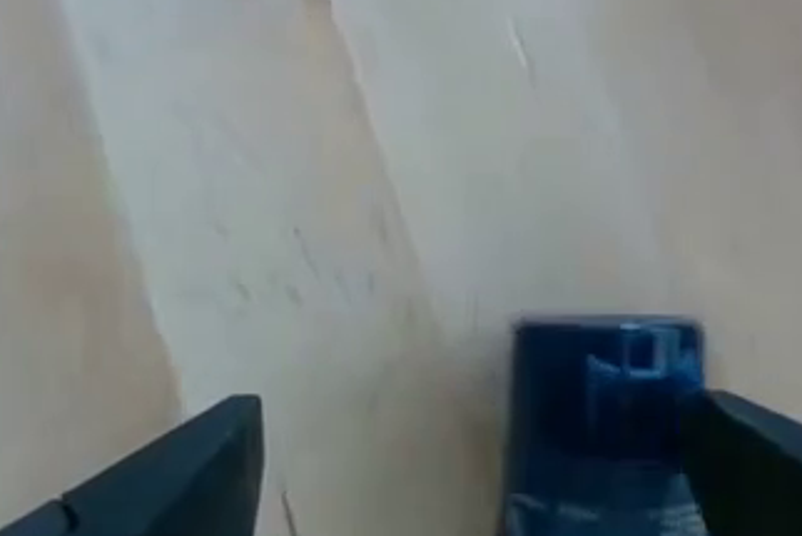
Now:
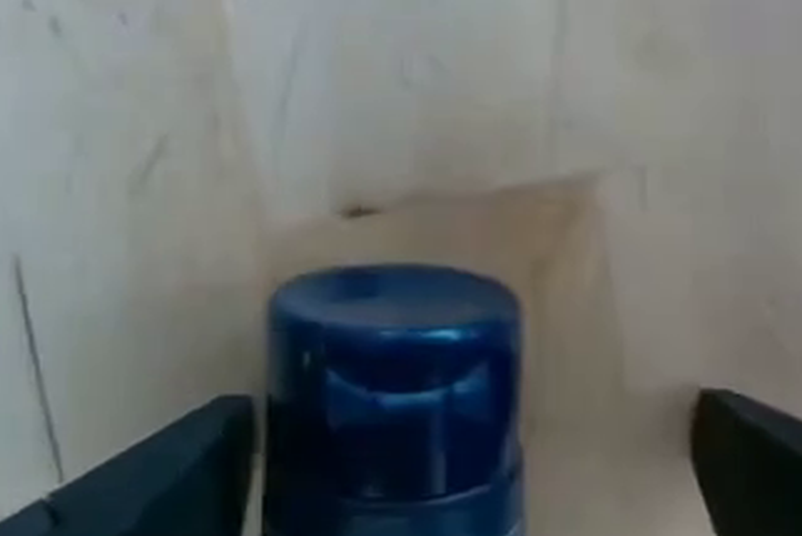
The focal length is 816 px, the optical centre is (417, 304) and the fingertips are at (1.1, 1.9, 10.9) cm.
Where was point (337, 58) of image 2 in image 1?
[509, 288]
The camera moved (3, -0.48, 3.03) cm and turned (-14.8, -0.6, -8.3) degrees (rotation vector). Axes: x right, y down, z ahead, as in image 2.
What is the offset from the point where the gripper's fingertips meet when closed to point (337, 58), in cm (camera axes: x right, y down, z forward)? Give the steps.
In image 1: (509, 288)
Lens distortion: small
With the camera's turn undone = (509, 288) rotated by (14.8, 0.6, 8.3) degrees = (538, 87)
Shift in x = 538 - 337 = 201 px
Pixels from centre = 538 - 417 = 121 px
Depth = (focal length * move right - pixels from centre * move ahead) / shift = (816 * 3 - 121 * 3.03) / 201 = (2448 - 366.63) / 201 = 2081.37 / 201 = 10.4 cm
Right of the camera = (x - centre x) * depth / focal length = (337 - 417) * 10.4 / 816 = -1.0 cm
Down from the camera = (y - centre y) * depth / focal length = (58 - 304) * 10.4 / 816 = -3.1 cm
Offset = (right, down, depth) - fingertips = (-1.0, -3.1, 10.4) - (1.1, 1.9, 10.9) = (-2.1, -5.0, -0.5) cm
Between the fingers? no
